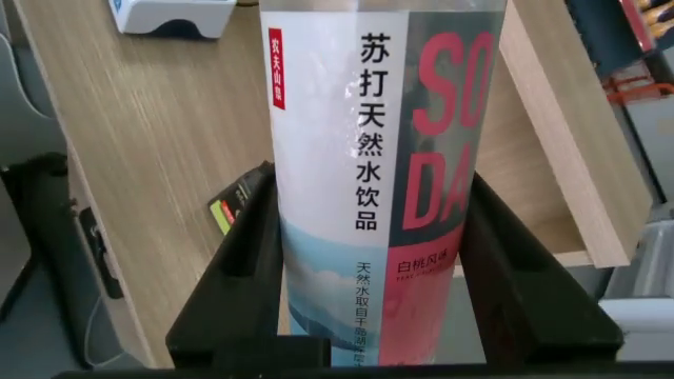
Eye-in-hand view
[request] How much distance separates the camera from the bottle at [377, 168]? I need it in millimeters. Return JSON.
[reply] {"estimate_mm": 73}
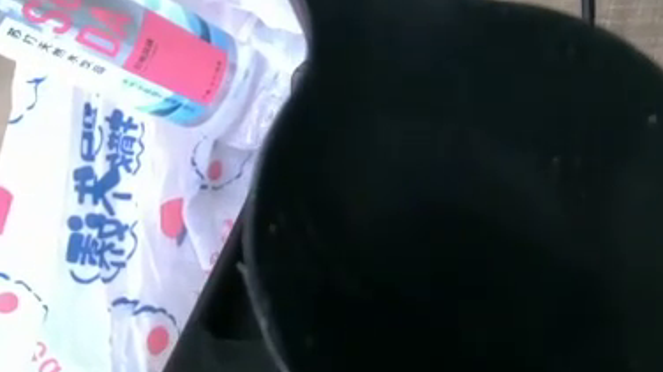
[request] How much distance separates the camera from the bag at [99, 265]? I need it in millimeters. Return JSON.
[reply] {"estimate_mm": 333}
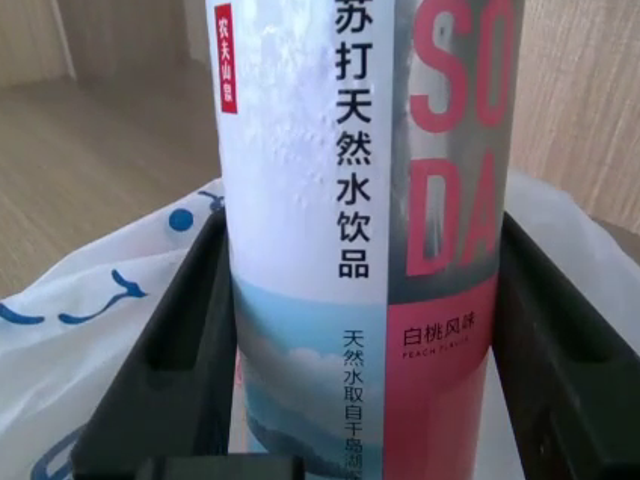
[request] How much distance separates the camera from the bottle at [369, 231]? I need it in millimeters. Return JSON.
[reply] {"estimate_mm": 77}
